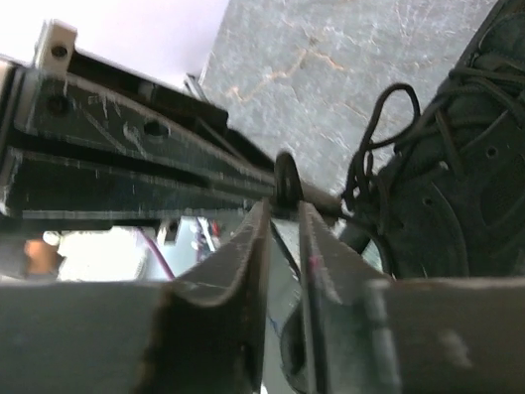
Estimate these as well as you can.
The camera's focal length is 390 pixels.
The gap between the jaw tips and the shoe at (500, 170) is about 3.4 inches.
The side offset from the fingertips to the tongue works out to 3.8 inches to the right.
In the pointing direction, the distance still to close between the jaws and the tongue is 2.4 inches.
